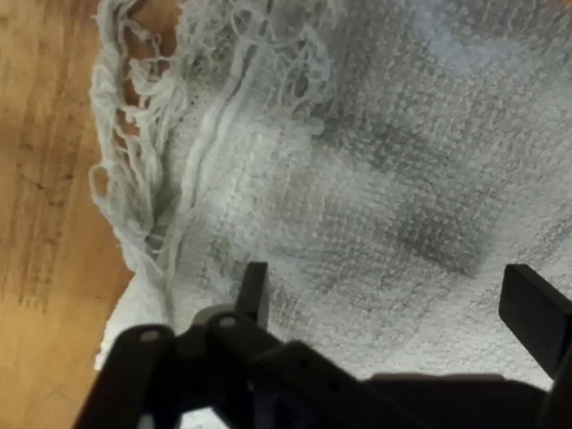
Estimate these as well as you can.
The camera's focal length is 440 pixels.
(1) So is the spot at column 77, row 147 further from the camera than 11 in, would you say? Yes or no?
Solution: no
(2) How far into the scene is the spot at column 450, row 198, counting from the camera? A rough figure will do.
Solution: roughly 6 in
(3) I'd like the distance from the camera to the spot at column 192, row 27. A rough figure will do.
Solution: roughly 6 in
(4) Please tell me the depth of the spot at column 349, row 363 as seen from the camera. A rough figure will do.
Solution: roughly 8 in
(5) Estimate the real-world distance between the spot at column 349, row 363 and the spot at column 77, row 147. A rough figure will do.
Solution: roughly 6 in
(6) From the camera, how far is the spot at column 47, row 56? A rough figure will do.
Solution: roughly 6 in
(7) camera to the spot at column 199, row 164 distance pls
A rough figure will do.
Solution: roughly 6 in
